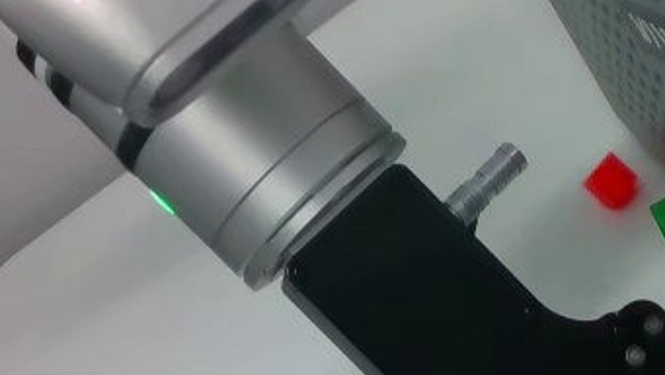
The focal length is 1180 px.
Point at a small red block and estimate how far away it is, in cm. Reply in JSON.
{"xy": [611, 178], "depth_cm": 47.3}
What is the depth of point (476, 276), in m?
0.28
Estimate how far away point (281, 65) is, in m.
0.28
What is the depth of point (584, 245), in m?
0.47
